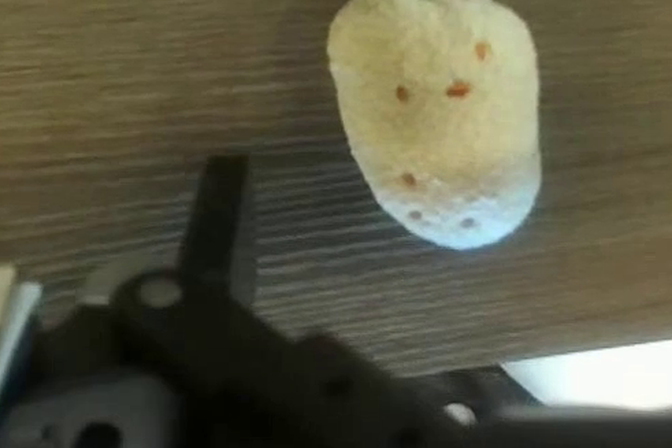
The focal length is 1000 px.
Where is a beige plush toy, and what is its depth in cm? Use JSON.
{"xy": [430, 44], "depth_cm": 17.7}
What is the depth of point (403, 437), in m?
0.09
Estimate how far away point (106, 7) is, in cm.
18.9
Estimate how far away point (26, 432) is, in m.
0.10
